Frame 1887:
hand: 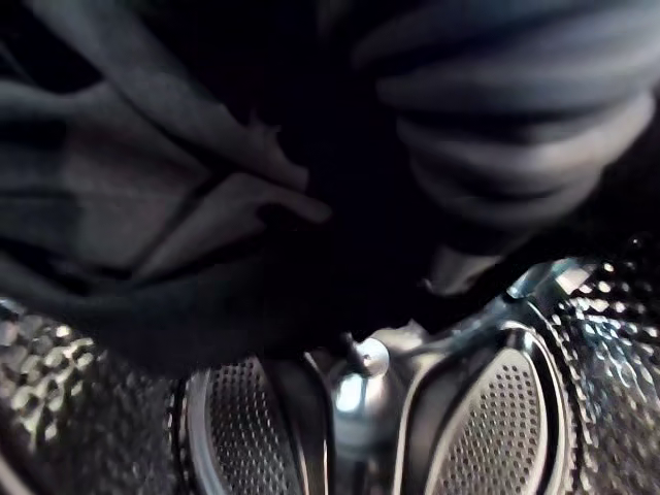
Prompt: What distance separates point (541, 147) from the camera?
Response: 2.9 in.

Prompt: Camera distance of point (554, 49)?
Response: 2.4 in.

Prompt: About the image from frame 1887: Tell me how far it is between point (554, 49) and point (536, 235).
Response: 1.4 in.

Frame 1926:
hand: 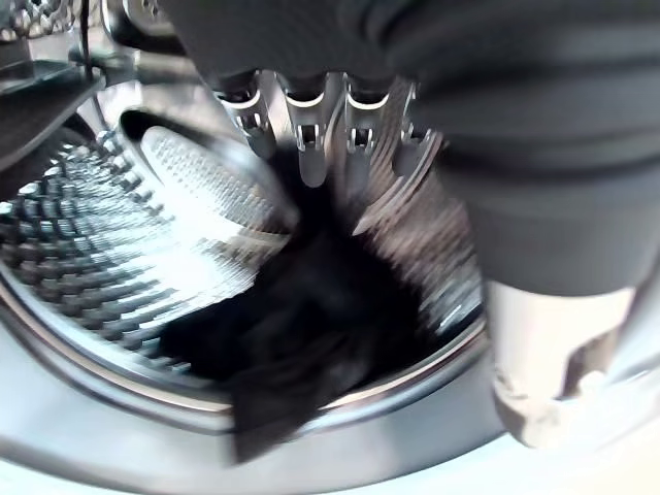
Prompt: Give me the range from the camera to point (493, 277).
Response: 2.8 in.

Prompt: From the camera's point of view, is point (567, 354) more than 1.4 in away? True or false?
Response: True.

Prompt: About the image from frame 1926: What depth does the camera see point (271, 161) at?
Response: 8.1 in.

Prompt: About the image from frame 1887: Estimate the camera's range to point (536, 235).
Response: 2.9 in.

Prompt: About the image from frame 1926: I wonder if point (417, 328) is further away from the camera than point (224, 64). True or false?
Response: True.

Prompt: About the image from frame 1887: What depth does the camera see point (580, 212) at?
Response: 2.8 in.

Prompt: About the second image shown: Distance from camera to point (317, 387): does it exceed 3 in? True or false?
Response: True.

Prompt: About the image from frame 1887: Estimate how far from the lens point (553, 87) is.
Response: 2.6 in.

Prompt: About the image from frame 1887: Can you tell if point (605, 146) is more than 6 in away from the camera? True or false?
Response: False.

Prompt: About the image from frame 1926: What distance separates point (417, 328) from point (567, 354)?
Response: 2.1 in.

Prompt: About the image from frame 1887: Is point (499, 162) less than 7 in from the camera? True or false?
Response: True.

